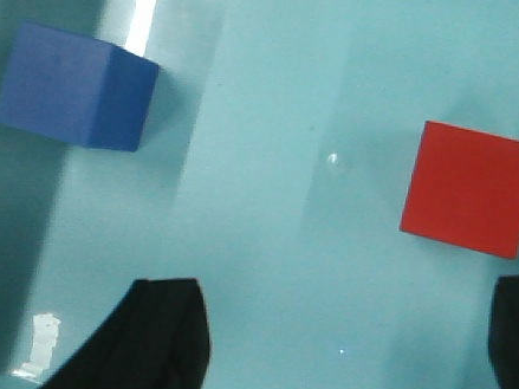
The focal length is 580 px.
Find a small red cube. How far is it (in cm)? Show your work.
Location: (473, 176)
Endpoints: (457, 244), (485, 132)
Span in the image = √((485 − 457)² + (244 − 132)²) = 115 px
Physical span ≈ 3.7 cm
Depth = focal length × physical span ÷ span in the image = 580 × 3.7 ÷ 115 = 18.7 cm
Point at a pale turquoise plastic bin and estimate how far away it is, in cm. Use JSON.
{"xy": [320, 25], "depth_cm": 23.2}
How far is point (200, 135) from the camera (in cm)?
23.3
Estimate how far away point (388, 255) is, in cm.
22.5
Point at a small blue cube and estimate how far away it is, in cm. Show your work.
Location: (76, 90)
Endpoints: (63, 140), (91, 38)
Span in the image = √((91 − 63)² + (140 − 38)²) = 106 px
Physical span ≈ 3.6 cm
Depth = focal length × physical span ÷ span in the image = 580 × 3.6 ÷ 106 = 19.7 cm
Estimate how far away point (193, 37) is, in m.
0.24
